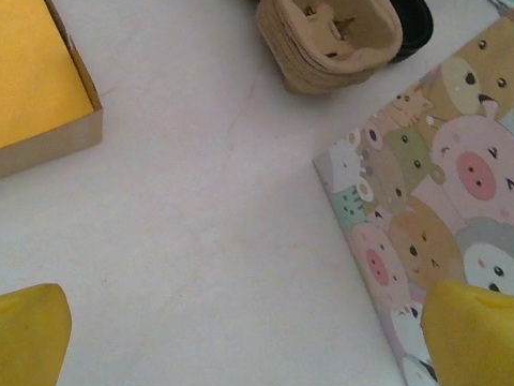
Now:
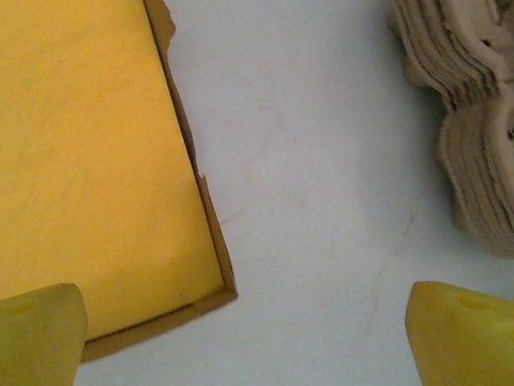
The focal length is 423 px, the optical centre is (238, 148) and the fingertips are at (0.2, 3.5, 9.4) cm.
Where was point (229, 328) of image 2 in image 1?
[110, 163]
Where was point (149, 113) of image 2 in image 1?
[26, 11]
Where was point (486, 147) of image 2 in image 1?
[275, 3]
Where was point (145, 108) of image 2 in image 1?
[23, 8]
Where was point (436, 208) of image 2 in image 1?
[272, 80]
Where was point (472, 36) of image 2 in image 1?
out of view
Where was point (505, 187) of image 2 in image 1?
[290, 25]
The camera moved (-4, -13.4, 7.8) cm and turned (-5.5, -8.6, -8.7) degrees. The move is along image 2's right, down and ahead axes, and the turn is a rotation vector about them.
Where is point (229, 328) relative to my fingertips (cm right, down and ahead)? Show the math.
In image 1: (110, 163)
Lens distortion: small
Corrected for the turn = (110, 163) rotated by (5.5, 8.6, 8.7) degrees = (179, 108)
Shift in y = 108 - 328 = -220 px
Pixels from centre = 108 - 148 = -40 px
Depth = (focal length * move down - pixels from centre * move ahead) / shift = (423 * (-13.4) - (-40) * 7.8) / (-220) = (-5668.2 - (-312)) / (-220) = -5356.2 / (-220) = 24.3 cm
Right of the camera = (x - centre x) * depth / focal length = (229 - 238) * 24.3 / 423 = -0.5 cm
Down from the camera = (y - centre y) * depth / focal length = (328 - 148) * 24.3 / 423 = 10.3 cm
Offset = (right, down, depth) - fingertips = (-0.5, 10.3, 24.3) - (0.2, 3.5, 9.4) = (-0.7, 6.8, 14.9) cm
Between the fingers? no
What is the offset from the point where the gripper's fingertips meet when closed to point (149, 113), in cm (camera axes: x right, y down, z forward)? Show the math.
In image 1: (26, 11)
Lens distortion: small
Corrected for the turn = (26, 11) rotated by (5.5, 8.6, 8.7) degrees = (119, -52)
Shift in y = -52 - 113 = -165 px
Pixels from centre = -52 - 148 = -200 px
Depth = (focal length * move down - pixels from centre * move ahead) / shift = (423 * (-13.4) - (-200) * 7.8) / (-165) = (-5668.2 - (-1560)) / (-165) = -4108.2 / (-165) = 24.9 cm
Right of the camera = (x - centre x) * depth / focal length = (149 - 238) * 24.9 / 423 = -5.2 cm
Down from the camera = (y - centre y) * depth / focal length = (113 - 148) * 24.9 / 423 = -2.1 cm
Offset = (right, down, depth) - fingertips = (-5.2, -2.1, 24.9) - (0.2, 3.5, 9.4) = (-5.4, -5.6, 15.5) cm
Between the fingers? no
